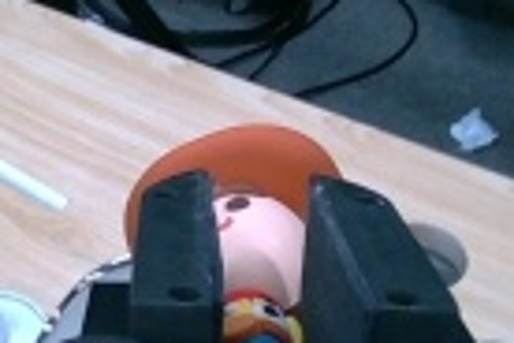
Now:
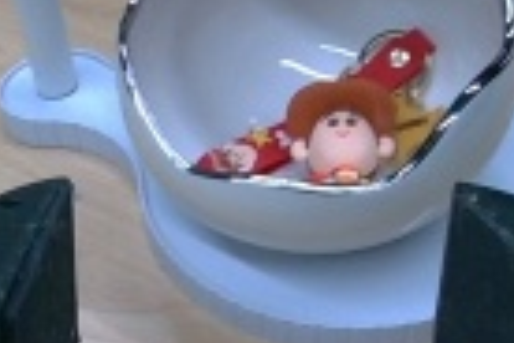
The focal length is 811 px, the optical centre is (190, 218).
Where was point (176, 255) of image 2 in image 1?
out of view
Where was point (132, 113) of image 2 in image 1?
out of view
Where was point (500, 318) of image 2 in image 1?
on the gripper
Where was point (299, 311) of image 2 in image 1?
out of view
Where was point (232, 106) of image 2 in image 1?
out of view
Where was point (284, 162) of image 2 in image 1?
out of view
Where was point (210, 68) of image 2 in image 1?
out of view
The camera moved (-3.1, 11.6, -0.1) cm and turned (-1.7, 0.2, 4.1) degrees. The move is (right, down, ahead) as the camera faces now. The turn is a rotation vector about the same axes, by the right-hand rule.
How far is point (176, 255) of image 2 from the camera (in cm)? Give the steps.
Match in image 1: out of view, so can't triangulate
Depth ≈ 30.5 cm
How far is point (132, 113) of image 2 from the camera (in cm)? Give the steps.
Match in image 1: out of view, so can't triangulate
Depth ≈ 26.9 cm
